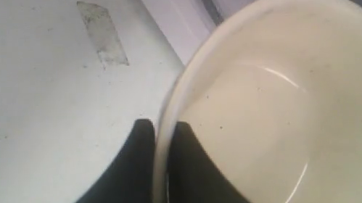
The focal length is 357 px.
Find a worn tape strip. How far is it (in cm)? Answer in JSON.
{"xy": [104, 34], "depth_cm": 25.9}
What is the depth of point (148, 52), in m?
0.271
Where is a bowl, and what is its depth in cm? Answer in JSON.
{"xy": [299, 125], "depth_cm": 17.2}
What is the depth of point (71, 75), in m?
0.241
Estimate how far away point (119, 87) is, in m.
0.254
